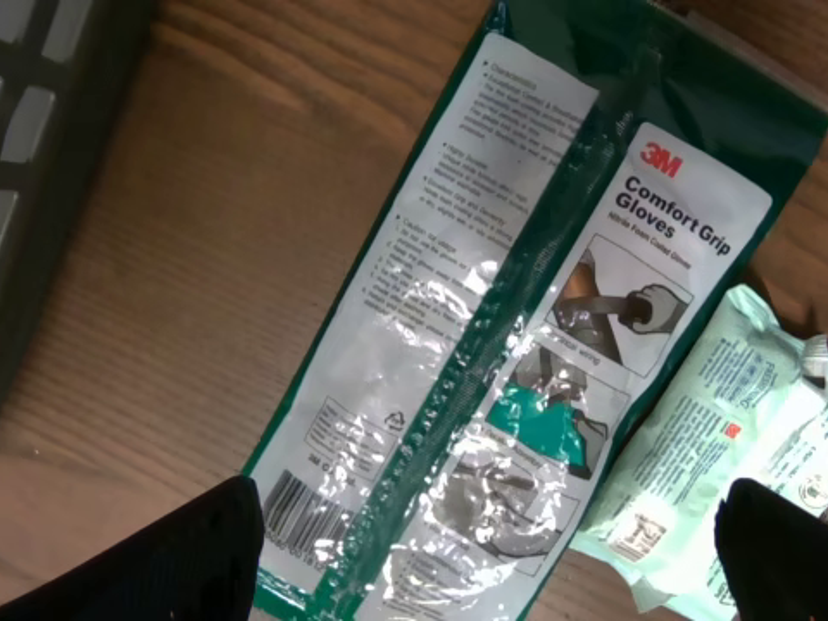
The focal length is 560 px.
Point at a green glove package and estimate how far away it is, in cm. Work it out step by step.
Location: (609, 161)
Opposite edges: (365, 249), (639, 415)
Span in the image = √((639 − 365)² + (415 − 249)²) = 320 px
Actual span ≈ 12.8 cm
Distance from the camera = focal length × actual span ÷ span in the image = 560 × 12.8 ÷ 320 = 22.4 cm
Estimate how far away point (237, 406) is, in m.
0.246
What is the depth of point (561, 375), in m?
0.219
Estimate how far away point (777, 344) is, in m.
0.215
